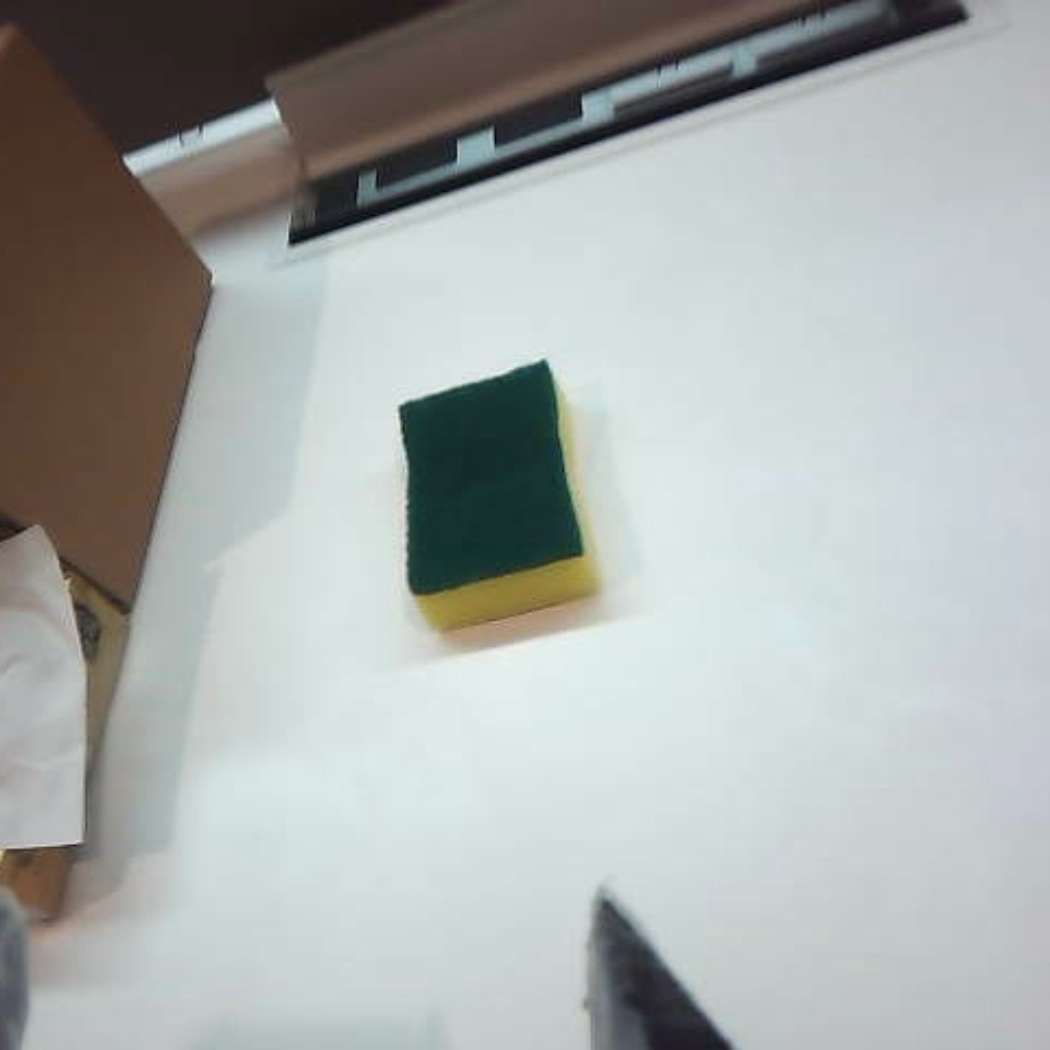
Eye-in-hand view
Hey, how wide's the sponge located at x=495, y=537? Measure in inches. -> Probably around 2.6 inches.
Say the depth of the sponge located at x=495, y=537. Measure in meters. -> I'd estimate 0.381 meters.
